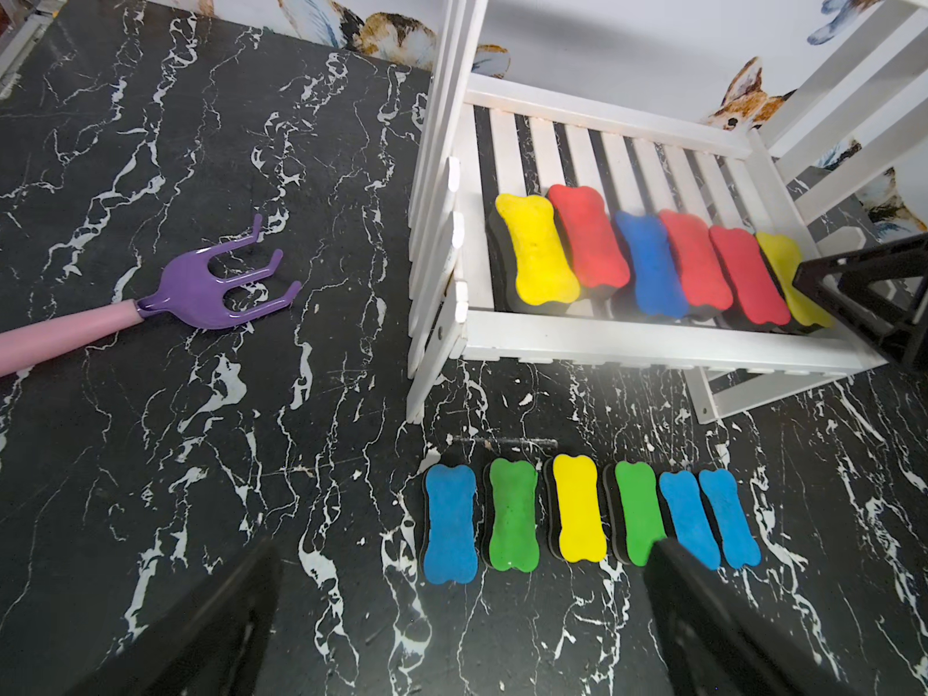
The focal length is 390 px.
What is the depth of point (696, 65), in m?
0.532
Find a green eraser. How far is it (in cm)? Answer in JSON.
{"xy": [514, 547], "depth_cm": 27.3}
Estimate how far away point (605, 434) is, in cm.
35.0
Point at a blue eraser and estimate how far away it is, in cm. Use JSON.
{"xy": [449, 482], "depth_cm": 28.1}
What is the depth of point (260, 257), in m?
0.340
